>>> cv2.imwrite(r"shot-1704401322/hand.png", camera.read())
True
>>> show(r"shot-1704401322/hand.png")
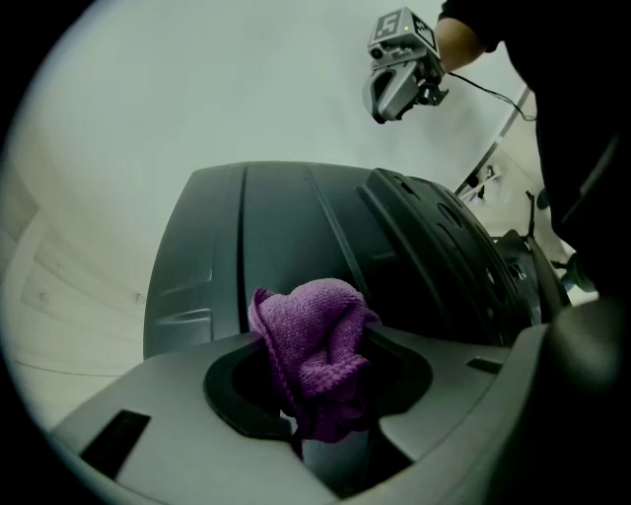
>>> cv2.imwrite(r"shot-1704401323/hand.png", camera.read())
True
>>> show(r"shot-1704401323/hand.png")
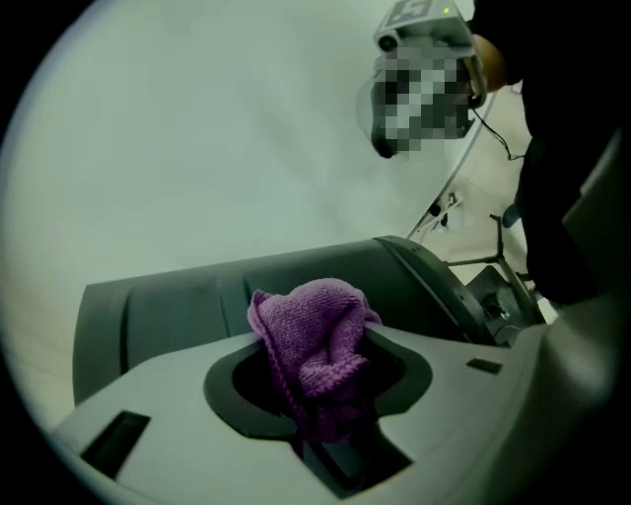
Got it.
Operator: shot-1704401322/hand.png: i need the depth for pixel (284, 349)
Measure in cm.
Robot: 7.9 cm
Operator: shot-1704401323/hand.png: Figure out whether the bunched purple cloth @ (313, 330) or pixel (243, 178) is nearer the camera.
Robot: The bunched purple cloth @ (313, 330)
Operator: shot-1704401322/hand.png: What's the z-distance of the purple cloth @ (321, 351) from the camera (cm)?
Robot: 8.7 cm
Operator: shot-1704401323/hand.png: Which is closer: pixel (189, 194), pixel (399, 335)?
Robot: Pixel (399, 335)
